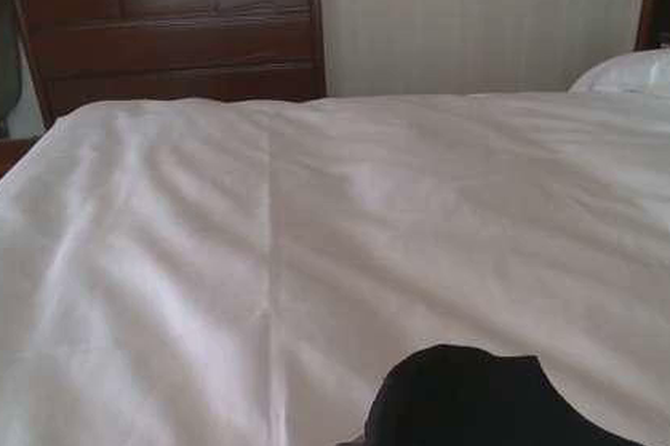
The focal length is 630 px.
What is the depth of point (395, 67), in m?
2.978
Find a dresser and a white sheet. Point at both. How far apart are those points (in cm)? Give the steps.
Dresser: pixel (128, 23), depth: about 235.3 cm
White sheet: pixel (178, 306), depth: about 48.2 cm
Offset in the image plane: about 125.9 cm
Depth offset = 235.3 - 48.2 = 187.1 cm
Distance = sqrt(offset in the image plane^2 + depth offset^2) = sqrt(125.9^2 + 187.1^2) = 225.5 cm
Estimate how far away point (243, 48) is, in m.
2.440
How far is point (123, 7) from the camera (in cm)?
232.6
